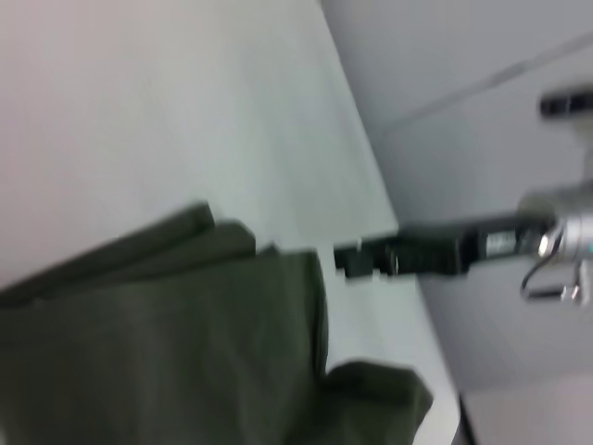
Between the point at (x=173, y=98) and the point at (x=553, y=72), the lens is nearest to the point at (x=173, y=98).
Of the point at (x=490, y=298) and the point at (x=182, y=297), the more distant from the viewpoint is the point at (x=490, y=298).
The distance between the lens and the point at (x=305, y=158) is 0.604 m.
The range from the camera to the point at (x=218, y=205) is 0.440 m.
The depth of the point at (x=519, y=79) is 0.695 m.
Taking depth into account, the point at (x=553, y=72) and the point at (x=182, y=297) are 0.547 m apart.
